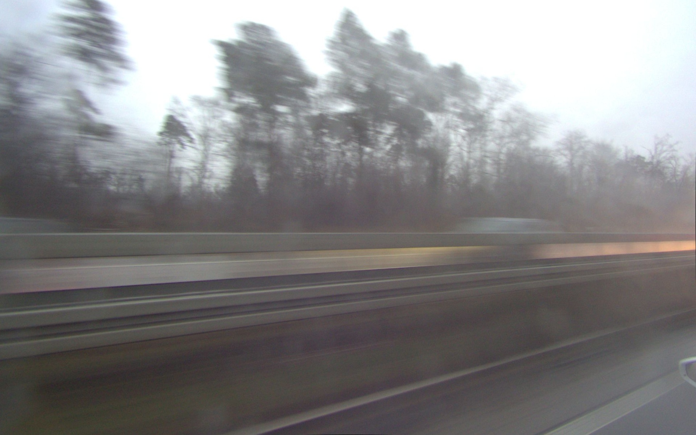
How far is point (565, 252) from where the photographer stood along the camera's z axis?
733cm

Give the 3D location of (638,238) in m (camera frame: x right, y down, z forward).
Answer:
(6.64, 0.40, 8.22)

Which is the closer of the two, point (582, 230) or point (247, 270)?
point (247, 270)

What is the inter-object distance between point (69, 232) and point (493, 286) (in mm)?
4738

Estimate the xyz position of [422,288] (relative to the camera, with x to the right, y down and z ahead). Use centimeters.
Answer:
(88, 80, 434)

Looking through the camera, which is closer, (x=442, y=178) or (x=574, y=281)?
(x=574, y=281)

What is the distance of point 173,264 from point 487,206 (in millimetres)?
48203

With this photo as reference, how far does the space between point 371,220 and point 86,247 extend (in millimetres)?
34756

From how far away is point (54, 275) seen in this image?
2677 millimetres

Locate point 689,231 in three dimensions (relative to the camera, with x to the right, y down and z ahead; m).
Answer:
(8.86, 0.30, 9.34)

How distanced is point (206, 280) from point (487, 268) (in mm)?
3889

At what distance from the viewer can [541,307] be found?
5663 millimetres

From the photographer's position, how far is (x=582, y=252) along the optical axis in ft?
22.3

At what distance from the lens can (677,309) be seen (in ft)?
20.0

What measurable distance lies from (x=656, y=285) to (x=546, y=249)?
8.34 feet

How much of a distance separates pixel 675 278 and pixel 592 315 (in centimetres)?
331

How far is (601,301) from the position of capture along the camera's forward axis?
5.26 meters

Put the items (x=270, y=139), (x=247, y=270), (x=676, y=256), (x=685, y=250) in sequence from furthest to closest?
(x=270, y=139) → (x=685, y=250) → (x=676, y=256) → (x=247, y=270)

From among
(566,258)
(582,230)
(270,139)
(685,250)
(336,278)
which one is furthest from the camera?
(270,139)

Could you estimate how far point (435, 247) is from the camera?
15.4 ft

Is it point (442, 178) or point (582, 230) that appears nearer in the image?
point (582, 230)

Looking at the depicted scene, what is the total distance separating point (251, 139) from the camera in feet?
105

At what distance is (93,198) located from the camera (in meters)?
23.6
